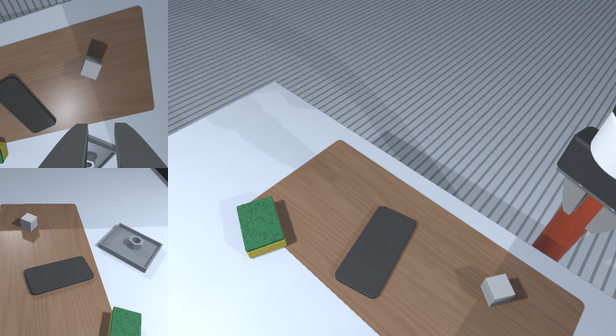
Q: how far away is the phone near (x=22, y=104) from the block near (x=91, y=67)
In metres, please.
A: around 0.193 meters
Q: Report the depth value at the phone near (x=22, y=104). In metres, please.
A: around 0.357 meters
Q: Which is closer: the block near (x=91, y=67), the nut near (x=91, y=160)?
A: the block
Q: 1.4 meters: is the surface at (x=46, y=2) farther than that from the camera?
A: no
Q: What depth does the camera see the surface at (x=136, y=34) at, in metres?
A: around 0.264 meters
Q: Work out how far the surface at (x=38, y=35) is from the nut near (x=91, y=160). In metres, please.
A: around 0.355 meters
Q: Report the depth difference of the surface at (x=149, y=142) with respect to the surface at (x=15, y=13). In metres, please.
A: around -0.596 meters
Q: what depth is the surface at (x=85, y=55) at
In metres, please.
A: around 0.294 meters
